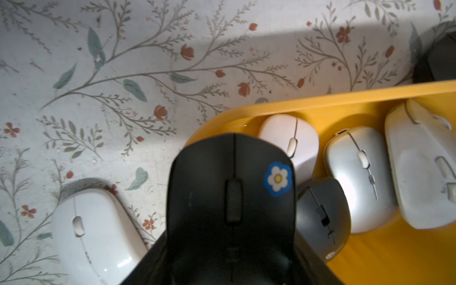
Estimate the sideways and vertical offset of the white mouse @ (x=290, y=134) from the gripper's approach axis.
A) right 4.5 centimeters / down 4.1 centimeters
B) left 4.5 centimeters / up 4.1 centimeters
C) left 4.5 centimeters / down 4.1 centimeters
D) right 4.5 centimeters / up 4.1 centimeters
D
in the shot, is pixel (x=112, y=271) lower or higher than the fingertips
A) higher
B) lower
B
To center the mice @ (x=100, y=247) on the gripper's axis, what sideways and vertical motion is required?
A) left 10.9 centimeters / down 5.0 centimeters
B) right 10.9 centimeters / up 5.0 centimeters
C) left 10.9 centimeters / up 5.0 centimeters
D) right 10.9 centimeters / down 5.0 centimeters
A
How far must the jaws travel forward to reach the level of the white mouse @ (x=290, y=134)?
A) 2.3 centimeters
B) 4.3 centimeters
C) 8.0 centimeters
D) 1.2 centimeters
B
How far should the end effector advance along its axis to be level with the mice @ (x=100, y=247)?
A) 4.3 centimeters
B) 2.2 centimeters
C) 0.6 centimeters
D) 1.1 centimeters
B
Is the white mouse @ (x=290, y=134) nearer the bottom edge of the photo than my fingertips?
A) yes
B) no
B
